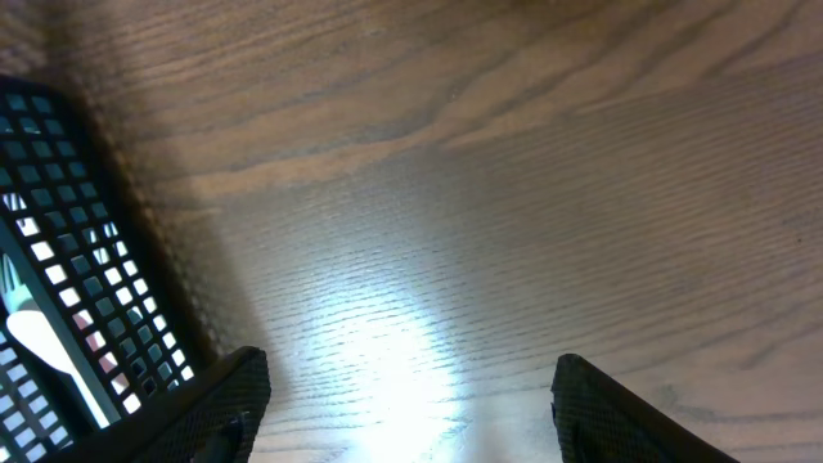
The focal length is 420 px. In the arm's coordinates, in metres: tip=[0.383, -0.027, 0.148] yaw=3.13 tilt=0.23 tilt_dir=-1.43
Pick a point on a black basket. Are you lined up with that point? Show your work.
Black basket: at (79, 250)
Going straight down, the gripper lands at: (418, 233)
Offset right in the picture ~ -0.174 m
Offset up in the picture ~ -0.001 m
Picture right, in the arm's axes = (cos(yaw), sin(yaw)) = (cos(3.13), sin(3.13)) = (-1.000, 0.012)
Picture up, in the arm's axes = (-sin(yaw), cos(yaw)) = (-0.012, -1.000)
Move = offset right * picture right + offset up * picture up = -0.174 * (-1.000, 0.012) + (-0.001) * (-0.012, -1.000) = (0.174, -0.001) m
Target = tip + move = (0.383, -0.027) + (0.174, -0.001) = (0.557, -0.028) m
Length of the move = sqrt(0.174**2 + (-0.001)**2) = 0.174 m
Lined up (within 0.02 m)? 0.174 >= 0.02, so no
